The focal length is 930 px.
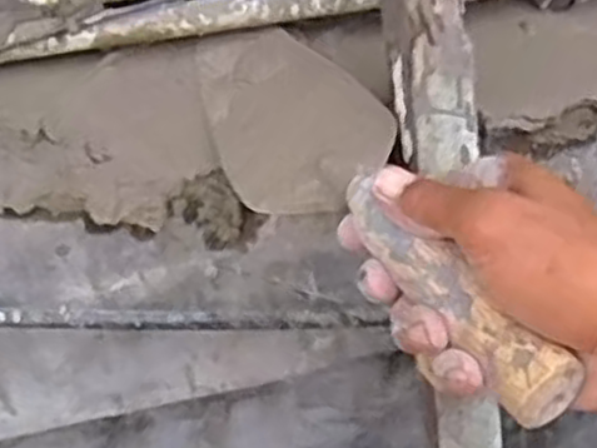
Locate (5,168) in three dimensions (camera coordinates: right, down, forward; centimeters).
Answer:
(-15.2, -3.2, 52.7)

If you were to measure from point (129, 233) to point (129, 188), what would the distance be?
3.1 centimetres

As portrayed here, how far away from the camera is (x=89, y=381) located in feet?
1.96

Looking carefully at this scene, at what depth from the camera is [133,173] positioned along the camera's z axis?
53.0 cm

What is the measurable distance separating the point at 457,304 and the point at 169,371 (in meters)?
0.28

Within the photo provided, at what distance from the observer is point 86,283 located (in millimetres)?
560

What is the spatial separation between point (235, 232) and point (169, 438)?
7.79 inches

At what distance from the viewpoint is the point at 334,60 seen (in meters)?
0.56

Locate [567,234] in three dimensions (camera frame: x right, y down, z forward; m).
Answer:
(0.100, 0.004, 0.338)

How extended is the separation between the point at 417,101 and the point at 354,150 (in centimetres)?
4.3

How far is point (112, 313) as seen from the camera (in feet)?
1.81

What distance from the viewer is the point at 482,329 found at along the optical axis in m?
0.36

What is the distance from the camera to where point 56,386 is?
0.59 metres

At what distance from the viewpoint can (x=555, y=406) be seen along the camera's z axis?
1.147ft

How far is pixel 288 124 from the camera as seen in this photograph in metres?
0.53

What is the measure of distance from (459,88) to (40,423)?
32.5 centimetres

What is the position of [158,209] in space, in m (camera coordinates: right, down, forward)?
(-0.073, -0.010, 0.530)

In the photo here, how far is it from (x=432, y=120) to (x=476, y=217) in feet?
0.50
